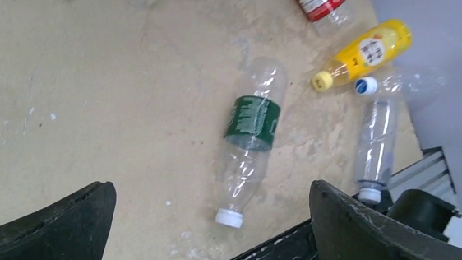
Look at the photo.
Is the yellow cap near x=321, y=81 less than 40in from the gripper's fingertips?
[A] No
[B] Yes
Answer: [B] Yes
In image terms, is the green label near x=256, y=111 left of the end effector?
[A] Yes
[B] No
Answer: [B] No
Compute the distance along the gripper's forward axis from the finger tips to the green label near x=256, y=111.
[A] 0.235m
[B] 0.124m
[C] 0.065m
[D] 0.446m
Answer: [A] 0.235m
